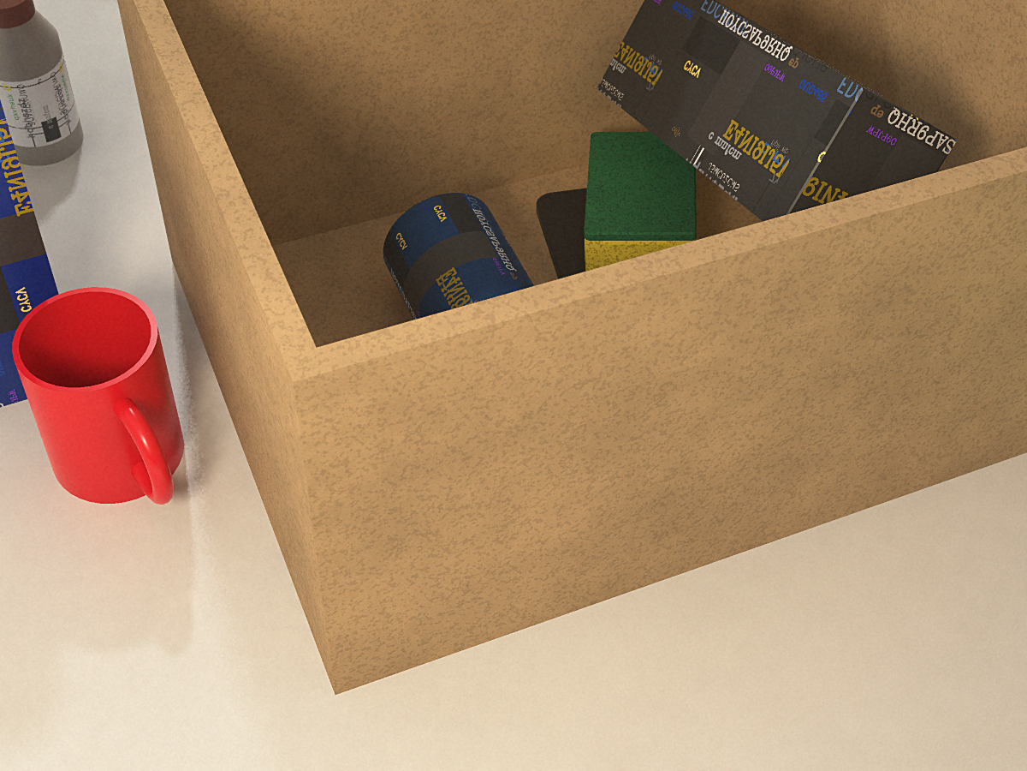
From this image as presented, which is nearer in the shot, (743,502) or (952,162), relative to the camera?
(743,502)

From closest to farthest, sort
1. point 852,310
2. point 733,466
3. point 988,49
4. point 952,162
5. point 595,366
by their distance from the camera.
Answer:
point 595,366
point 852,310
point 733,466
point 988,49
point 952,162

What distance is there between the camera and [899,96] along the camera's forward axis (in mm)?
798

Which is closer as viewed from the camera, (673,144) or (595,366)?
(595,366)

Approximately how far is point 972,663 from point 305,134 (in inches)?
17.28

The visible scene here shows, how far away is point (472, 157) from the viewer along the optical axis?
860mm

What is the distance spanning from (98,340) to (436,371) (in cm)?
27.5

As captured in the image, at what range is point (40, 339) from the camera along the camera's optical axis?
27.86 inches

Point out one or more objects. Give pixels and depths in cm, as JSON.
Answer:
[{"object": "sponge", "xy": [636, 198], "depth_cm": 81.9}, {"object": "mug", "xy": [108, 411], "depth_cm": 68.0}]

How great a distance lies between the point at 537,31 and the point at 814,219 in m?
0.302

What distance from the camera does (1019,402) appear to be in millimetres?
724

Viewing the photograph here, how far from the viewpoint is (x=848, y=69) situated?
83.8 centimetres

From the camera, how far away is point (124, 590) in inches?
27.52

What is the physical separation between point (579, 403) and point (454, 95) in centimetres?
30.4

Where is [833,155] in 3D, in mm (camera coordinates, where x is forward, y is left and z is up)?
(658, -144, 103)

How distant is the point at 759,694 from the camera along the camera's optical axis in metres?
0.673

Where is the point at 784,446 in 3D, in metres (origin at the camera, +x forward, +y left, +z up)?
(0.664, -0.123, -0.028)

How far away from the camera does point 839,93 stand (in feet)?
2.159
